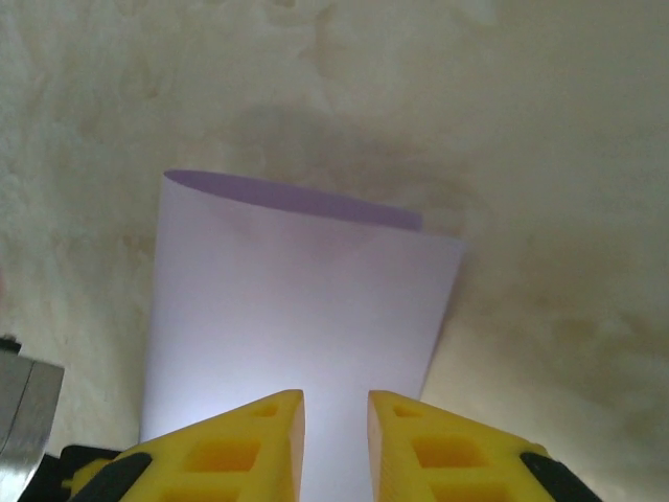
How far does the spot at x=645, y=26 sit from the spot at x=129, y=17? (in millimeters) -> Just about 214 millimeters.
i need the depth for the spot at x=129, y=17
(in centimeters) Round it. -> Its depth is about 20 centimeters.
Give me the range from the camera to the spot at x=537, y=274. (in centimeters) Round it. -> Somewhere near 10 centimeters.
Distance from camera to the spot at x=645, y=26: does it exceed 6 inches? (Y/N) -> N
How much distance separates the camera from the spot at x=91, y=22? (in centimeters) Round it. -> The spot at x=91, y=22 sits about 22 centimeters away.
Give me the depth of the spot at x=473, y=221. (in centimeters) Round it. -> About 11 centimeters.
